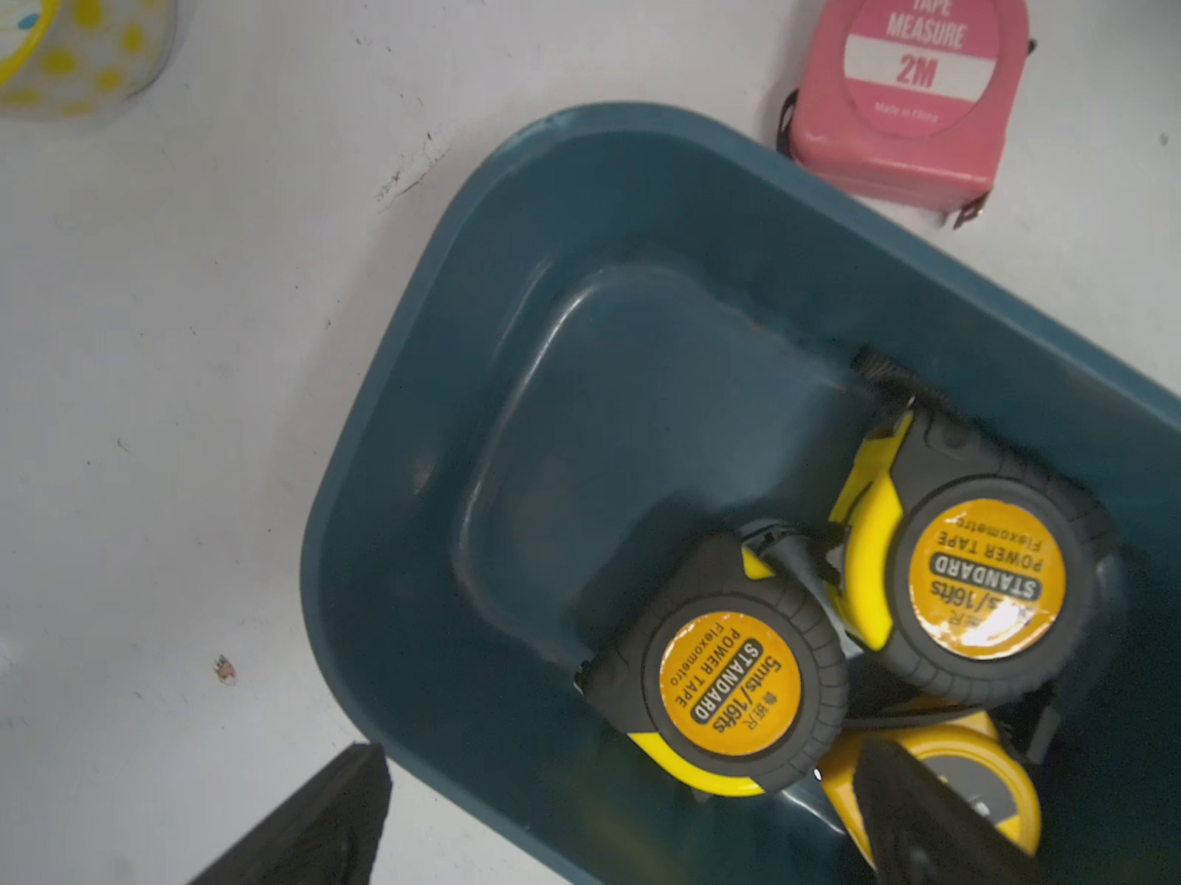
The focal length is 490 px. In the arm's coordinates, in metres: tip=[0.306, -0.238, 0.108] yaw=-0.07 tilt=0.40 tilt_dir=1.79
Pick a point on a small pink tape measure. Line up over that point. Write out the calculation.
Small pink tape measure: at (902, 102)
Going straight down, the gripper lands at: (614, 589)
Gap right in the image ≈ 0.085 m
Gap up in the image ≈ 0.145 m
Image right, in the arm's axes = (cos(yaw), sin(yaw)) = (cos(-0.07), sin(-0.07)) = (0.998, -0.070)
Image up, in the arm's axes = (-sin(yaw), cos(yaw)) = (0.070, 0.998)
Move = gap right · image right + gap up · image up = 0.085 · (0.998, -0.070) + 0.145 · (0.070, 0.998) = (0.095, 0.139) m
Goal = tip + move = (0.306, -0.238) + (0.095, 0.139) = (0.401, -0.099) m
Length of the move = √(0.095² + 0.139²) = 0.168 m
Lined up to begin with (within 0.02 m)? 0.168 ≥ 0.02, so no
